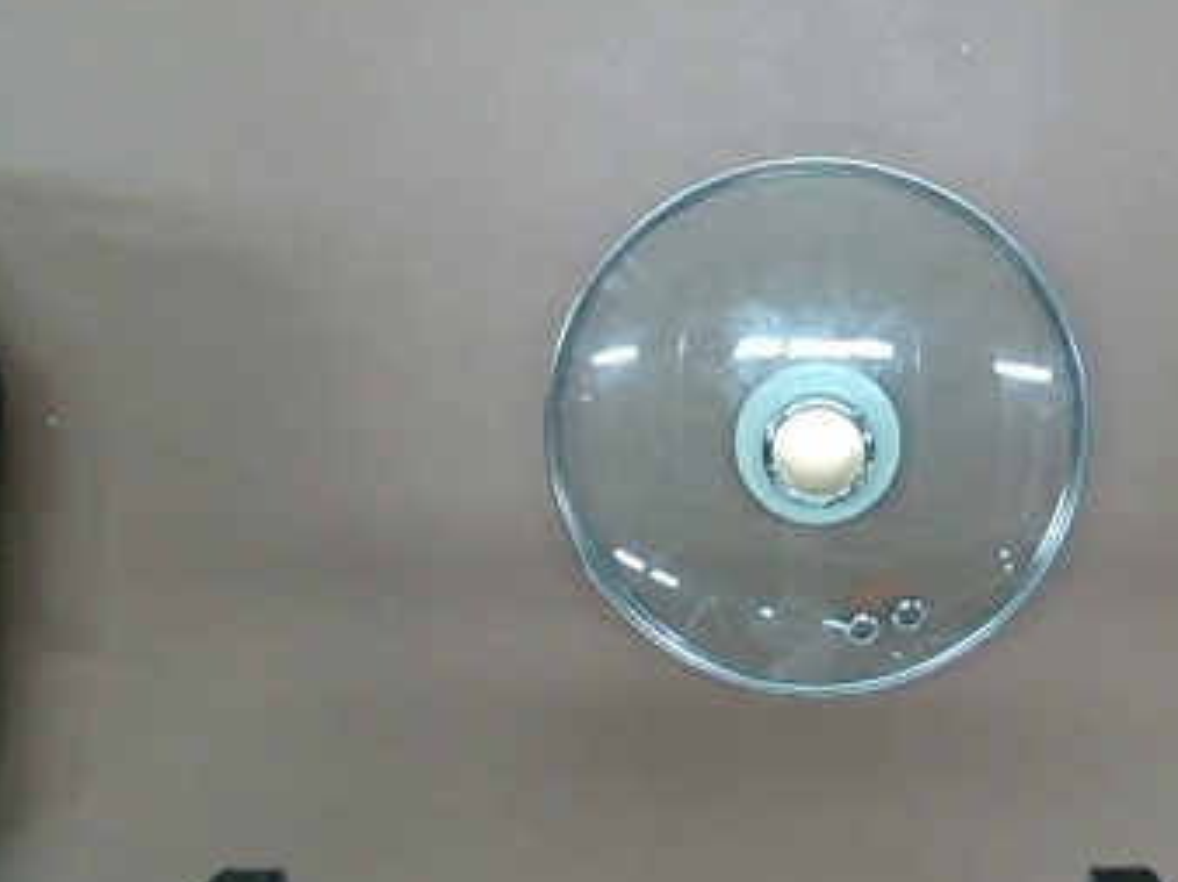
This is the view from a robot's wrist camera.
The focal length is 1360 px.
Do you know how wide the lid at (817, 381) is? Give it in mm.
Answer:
Approximately 238 millimetres.
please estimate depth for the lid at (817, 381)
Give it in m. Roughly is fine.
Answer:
Approximately 0.57 metres.
